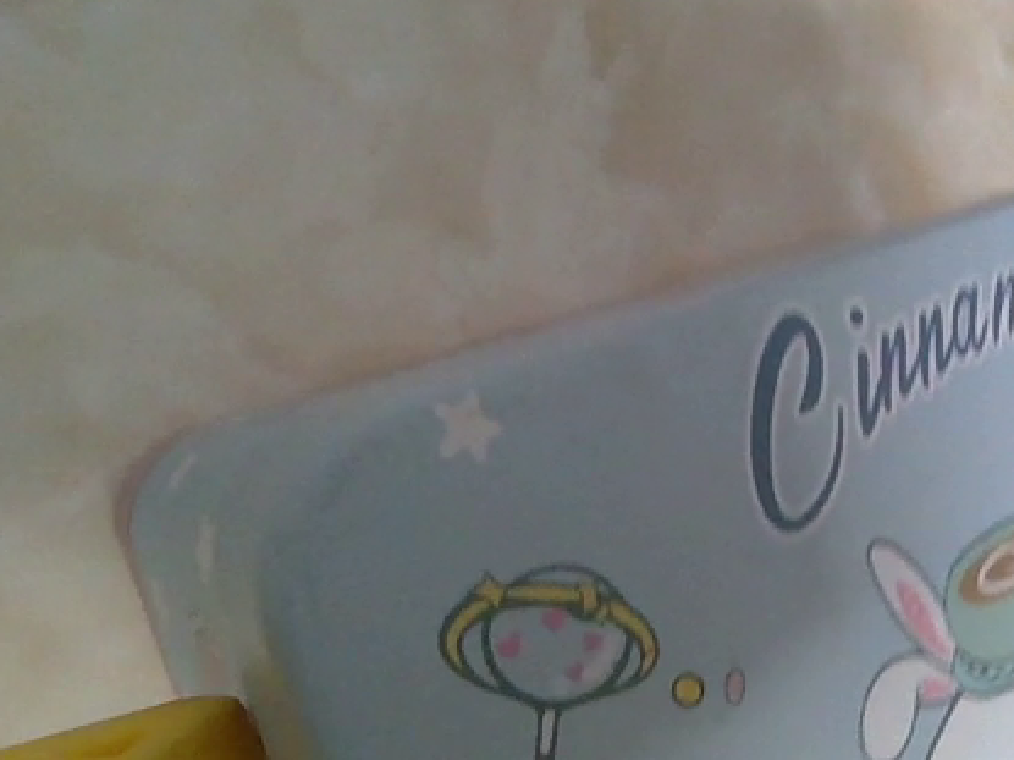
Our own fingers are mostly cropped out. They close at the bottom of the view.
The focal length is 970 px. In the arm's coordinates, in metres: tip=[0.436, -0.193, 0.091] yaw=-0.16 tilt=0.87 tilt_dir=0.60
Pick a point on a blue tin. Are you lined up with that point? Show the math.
Blue tin: at (695, 516)
Where the gripper would land if it went straight down: (661, 752)
Error right in the image ≈ 0.001 m
Error up in the image ≈ 0.024 m
Image right, in the arm's axes = (cos(yaw), sin(yaw)) = (cos(-0.16), sin(-0.16)) = (0.987, -0.159)
Image up, in the arm's axes = (-sin(yaw), cos(yaw)) = (0.159, 0.987)
Move = error right · image right + error up · image up = 0.001 · (0.987, -0.159) + 0.024 · (0.159, 0.987) = (0.005, 0.024) m
Goal = tip + move = (0.436, -0.193) + (0.005, 0.024) = (0.441, -0.169) m
Distance to move = √(0.005² + 0.024²) = 0.025 m
Lined up (within 0.02 m)? 0.025 ≥ 0.02, so no
